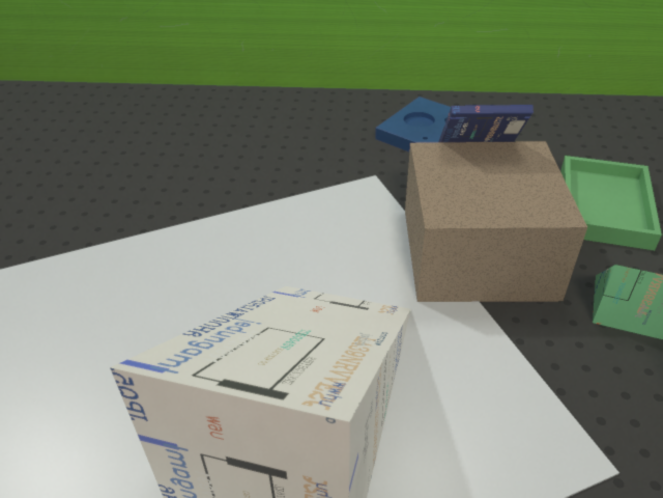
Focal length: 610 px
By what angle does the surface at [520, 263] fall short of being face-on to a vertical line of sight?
90 degrees
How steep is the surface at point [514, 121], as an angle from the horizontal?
56 degrees
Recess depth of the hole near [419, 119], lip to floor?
0.005m
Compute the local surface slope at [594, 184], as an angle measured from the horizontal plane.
0 degrees
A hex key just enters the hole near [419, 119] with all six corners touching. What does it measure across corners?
0.030m
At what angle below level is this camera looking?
41 degrees
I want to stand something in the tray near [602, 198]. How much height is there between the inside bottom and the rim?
0.011m
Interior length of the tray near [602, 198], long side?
0.085m
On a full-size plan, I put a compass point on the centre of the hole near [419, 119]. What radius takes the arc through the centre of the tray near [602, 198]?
0.186m
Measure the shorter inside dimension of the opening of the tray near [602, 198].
0.059m
